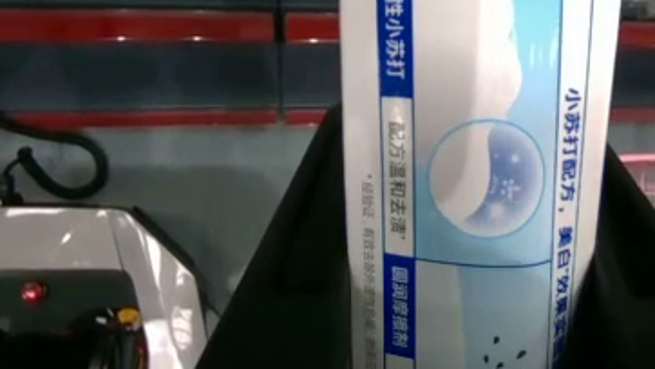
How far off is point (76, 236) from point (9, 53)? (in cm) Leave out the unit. 37.1
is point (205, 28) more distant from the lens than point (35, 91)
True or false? false
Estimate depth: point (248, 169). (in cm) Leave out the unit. 116.7
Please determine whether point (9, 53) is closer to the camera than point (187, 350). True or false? false
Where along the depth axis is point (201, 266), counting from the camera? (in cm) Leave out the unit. 118.4
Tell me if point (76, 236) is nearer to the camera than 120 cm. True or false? true
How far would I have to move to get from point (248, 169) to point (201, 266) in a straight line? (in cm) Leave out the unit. 20.5
